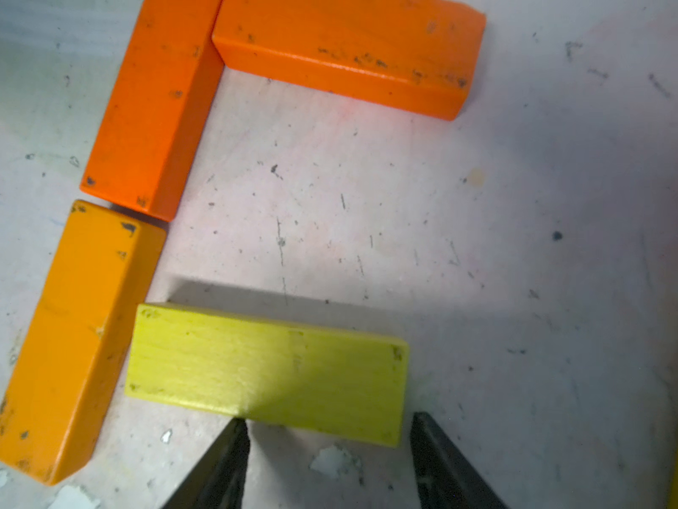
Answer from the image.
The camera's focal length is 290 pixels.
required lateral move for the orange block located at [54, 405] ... left
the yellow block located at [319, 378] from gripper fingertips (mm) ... 20
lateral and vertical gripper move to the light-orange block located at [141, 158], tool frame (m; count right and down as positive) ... -0.06, -0.07
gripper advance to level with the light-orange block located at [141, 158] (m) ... 0.04
